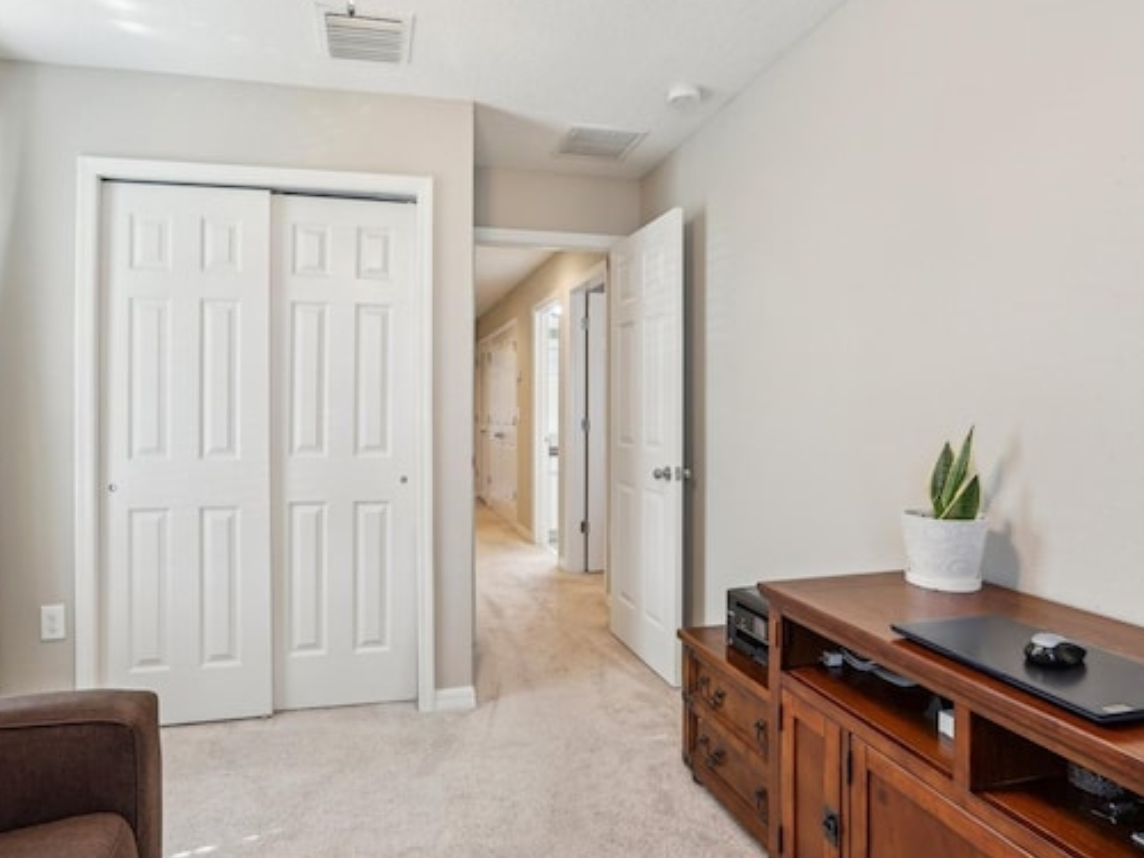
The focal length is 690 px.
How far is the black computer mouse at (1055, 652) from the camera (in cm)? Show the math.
Endpoints: (1025, 645), (1085, 658)
True size: about 9.0 cm
Size in pixels = sqrt((1085 - 1025)^2 + (658 - 645)^2) = 61 px
Depth = focal length * true size / size in pixels = 690 * 9.0 / 61 = 101.8 cm
